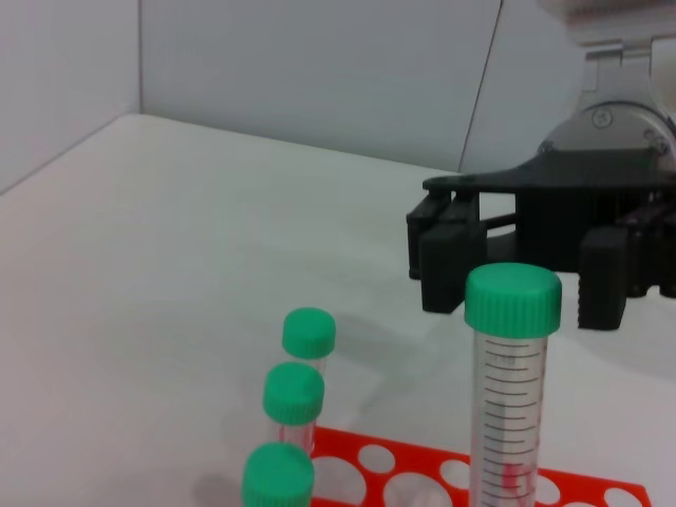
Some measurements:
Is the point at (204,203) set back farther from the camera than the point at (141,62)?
No

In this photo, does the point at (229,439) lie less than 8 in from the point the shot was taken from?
No

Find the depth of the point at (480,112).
~26.9 in

